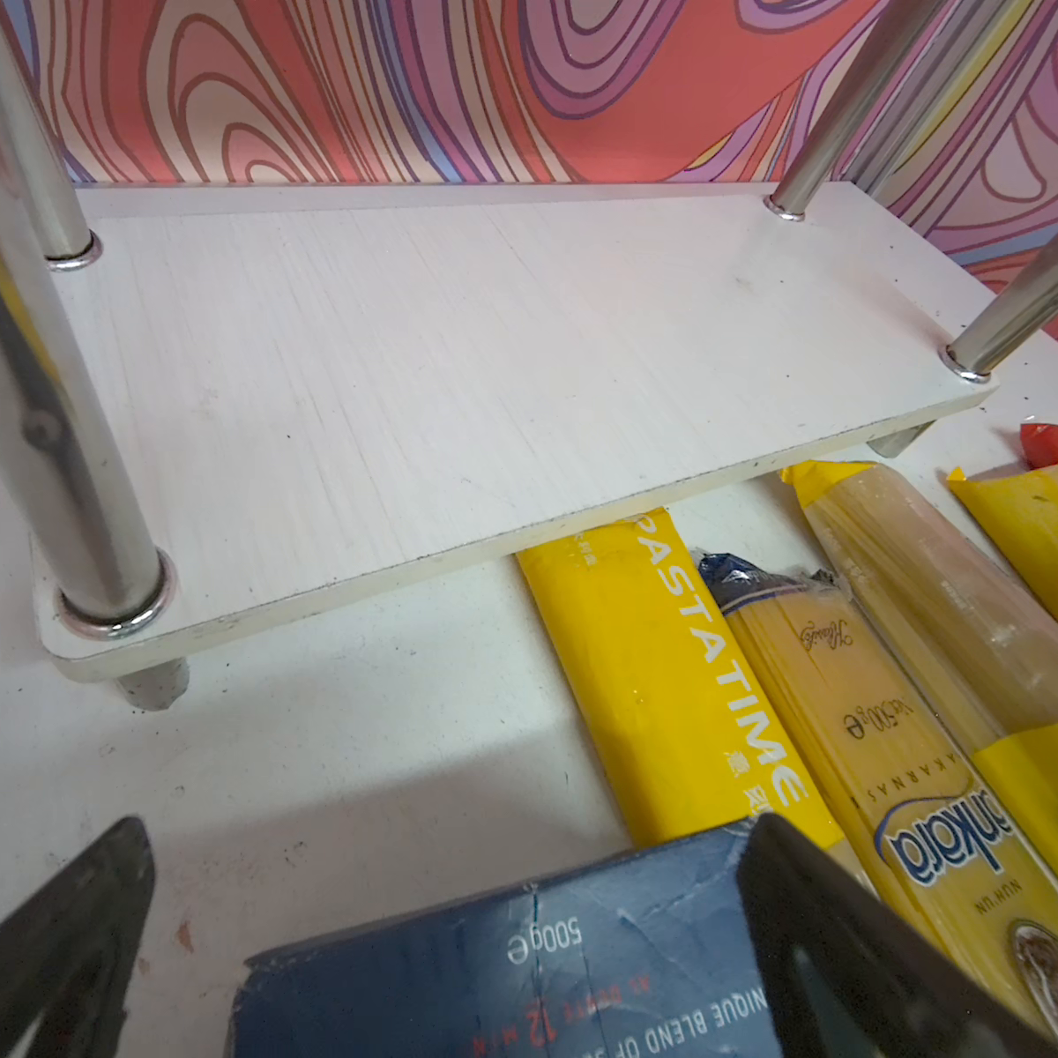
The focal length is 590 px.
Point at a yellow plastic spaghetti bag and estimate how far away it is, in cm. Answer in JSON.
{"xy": [705, 765], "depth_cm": 21.9}
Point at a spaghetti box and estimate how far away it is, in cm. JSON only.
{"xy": [599, 960], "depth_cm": 13.8}
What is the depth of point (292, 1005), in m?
0.123
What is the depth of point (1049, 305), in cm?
31.5
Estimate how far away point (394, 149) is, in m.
0.482
